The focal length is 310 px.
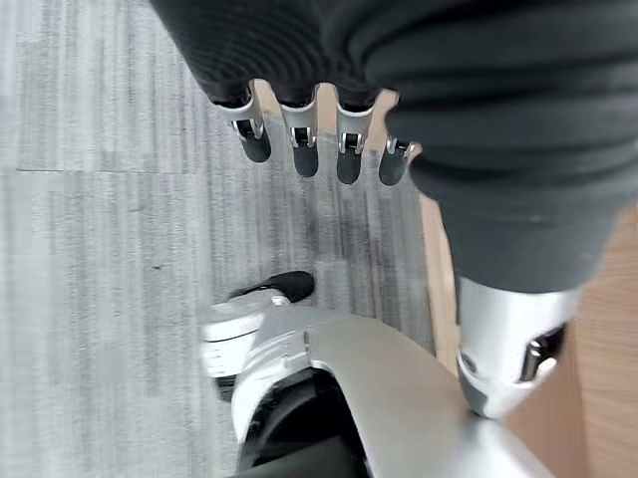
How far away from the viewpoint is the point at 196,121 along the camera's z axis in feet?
2.116

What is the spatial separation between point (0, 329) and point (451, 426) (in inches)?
29.70

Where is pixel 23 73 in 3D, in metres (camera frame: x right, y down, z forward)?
(-0.572, -0.348, 0.581)

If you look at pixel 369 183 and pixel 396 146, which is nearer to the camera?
pixel 396 146

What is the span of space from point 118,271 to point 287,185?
0.367m

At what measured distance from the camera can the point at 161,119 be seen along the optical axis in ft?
2.067

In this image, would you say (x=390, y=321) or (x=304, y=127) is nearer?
(x=304, y=127)

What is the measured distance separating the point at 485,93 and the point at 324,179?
664mm

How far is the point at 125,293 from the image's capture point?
592 millimetres

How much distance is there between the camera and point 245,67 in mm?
77

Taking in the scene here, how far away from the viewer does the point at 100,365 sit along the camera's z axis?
574 mm

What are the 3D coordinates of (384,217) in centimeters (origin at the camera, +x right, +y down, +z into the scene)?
(13.2, -9.3, 72.8)

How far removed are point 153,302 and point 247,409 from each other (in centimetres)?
50.0

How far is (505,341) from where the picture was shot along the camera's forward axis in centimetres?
8.1

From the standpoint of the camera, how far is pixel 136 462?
575mm

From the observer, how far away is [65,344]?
1.850 feet

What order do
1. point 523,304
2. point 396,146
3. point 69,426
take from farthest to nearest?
1. point 69,426
2. point 396,146
3. point 523,304

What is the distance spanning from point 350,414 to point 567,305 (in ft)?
0.303

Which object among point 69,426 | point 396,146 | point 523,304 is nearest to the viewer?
point 523,304

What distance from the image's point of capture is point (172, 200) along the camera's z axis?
624 mm

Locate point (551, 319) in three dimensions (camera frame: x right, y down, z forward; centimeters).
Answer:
(5.2, 1.4, 7.3)

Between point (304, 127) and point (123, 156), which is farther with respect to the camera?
point (123, 156)
